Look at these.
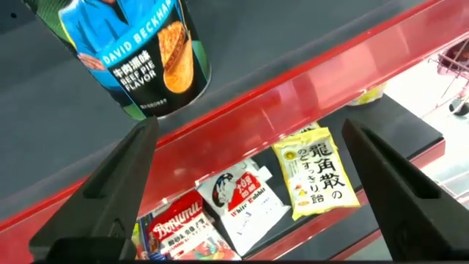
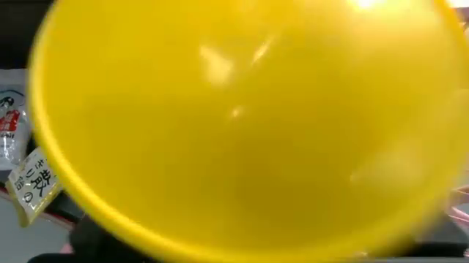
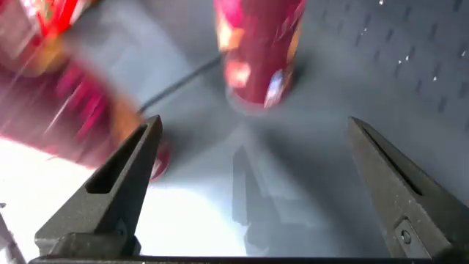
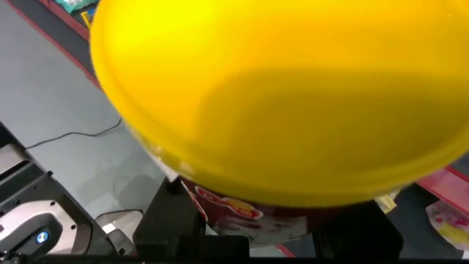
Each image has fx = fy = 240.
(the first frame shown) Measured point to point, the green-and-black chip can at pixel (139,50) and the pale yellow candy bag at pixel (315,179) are 47.2 cm apart.
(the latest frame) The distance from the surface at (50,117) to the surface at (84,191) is 48.7 cm.
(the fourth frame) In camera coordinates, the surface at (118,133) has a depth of 129.0 cm.
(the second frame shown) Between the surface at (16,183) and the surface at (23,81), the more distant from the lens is the surface at (23,81).
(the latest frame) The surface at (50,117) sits 132.6 cm from the camera.
